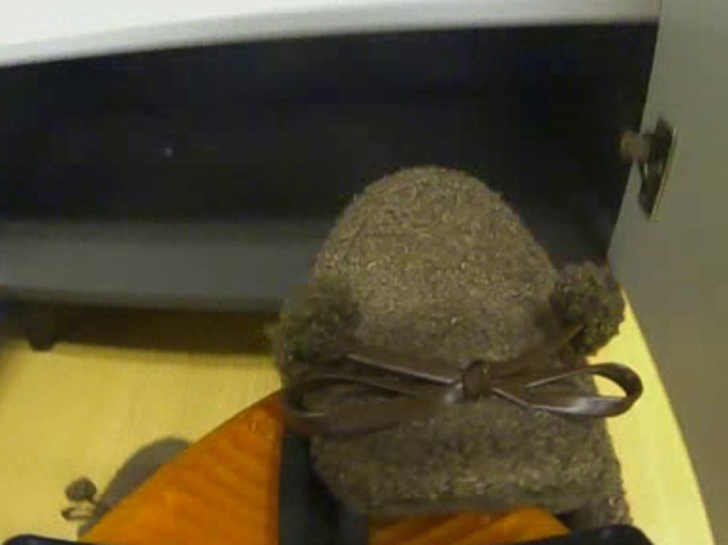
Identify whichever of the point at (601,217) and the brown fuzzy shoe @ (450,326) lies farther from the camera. point at (601,217)
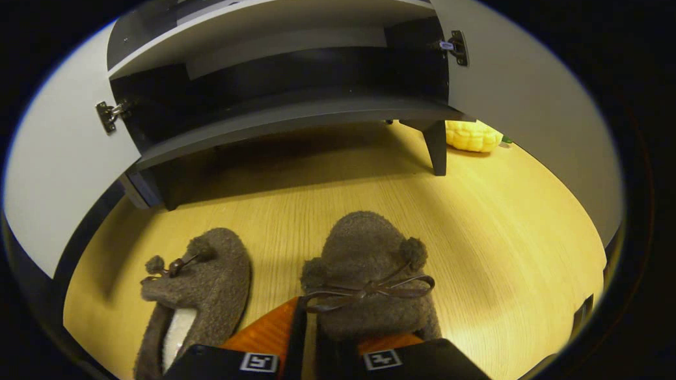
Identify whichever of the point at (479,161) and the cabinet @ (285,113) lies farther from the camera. point at (479,161)
